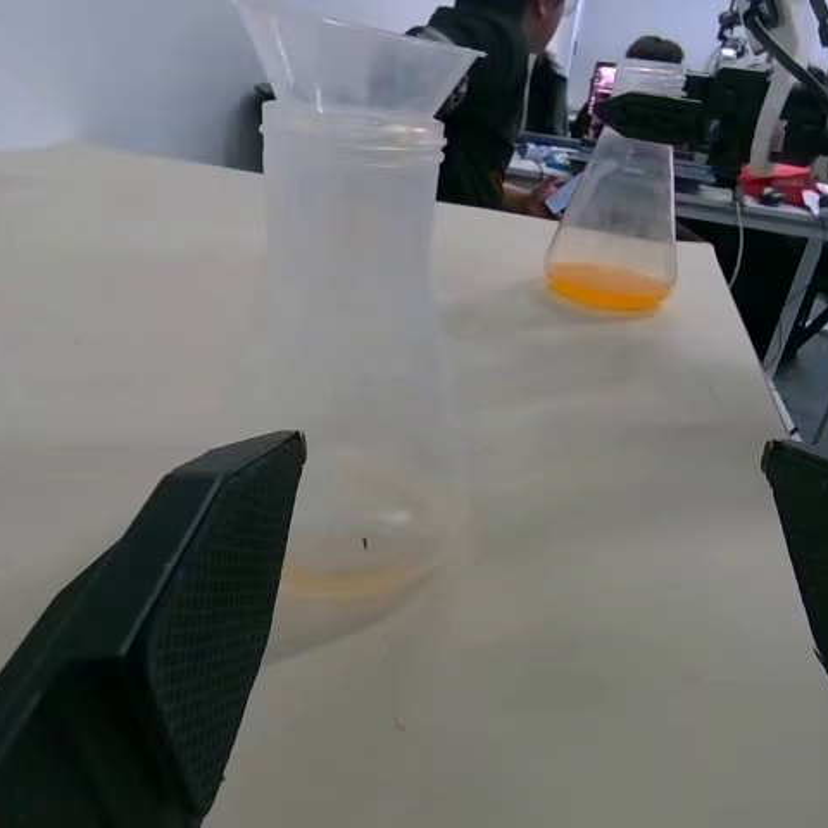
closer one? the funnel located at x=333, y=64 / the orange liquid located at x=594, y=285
The funnel is closer to the camera.
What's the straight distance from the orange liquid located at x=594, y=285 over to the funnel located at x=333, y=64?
Straight line: 33.7 cm.
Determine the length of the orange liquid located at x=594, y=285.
It comes to about 7.9 cm.
